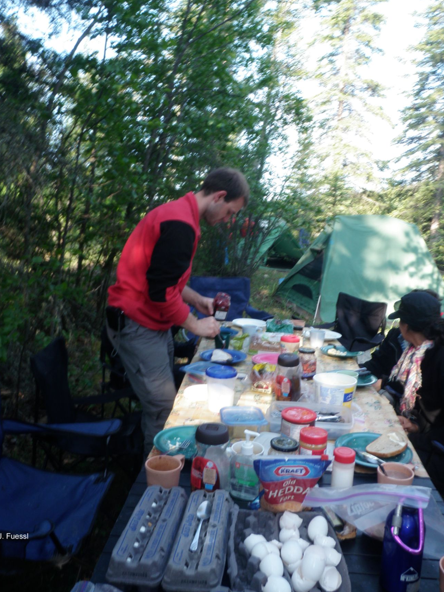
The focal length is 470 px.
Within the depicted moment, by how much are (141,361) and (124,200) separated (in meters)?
1.62

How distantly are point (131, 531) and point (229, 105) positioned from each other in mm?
4254

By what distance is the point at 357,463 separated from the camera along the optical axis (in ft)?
5.11

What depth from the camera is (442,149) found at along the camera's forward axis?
13.7 m

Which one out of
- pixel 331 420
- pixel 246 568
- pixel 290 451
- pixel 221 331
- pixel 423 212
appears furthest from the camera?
pixel 423 212

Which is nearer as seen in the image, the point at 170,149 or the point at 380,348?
the point at 380,348

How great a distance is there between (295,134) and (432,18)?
10.8 metres

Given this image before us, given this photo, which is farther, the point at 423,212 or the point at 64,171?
the point at 423,212

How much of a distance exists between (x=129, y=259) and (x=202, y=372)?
28.3 inches

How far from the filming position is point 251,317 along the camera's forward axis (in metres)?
4.53

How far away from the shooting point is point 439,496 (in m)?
1.42

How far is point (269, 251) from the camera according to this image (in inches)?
455

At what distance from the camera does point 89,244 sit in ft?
12.7

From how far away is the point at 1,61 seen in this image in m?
3.07

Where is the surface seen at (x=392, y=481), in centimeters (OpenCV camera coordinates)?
(48, 53, 134)

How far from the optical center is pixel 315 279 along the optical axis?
26.6ft

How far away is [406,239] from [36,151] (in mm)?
5992

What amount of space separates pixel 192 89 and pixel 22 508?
3.67m

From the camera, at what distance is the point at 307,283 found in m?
8.19

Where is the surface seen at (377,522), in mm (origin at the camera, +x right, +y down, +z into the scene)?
(391, 569, 1182)

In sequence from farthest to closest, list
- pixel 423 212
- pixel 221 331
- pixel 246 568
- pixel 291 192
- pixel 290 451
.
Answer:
pixel 423 212
pixel 291 192
pixel 221 331
pixel 290 451
pixel 246 568

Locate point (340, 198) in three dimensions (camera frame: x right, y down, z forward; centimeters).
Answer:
(214, -175, 844)

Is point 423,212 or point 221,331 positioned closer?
point 221,331
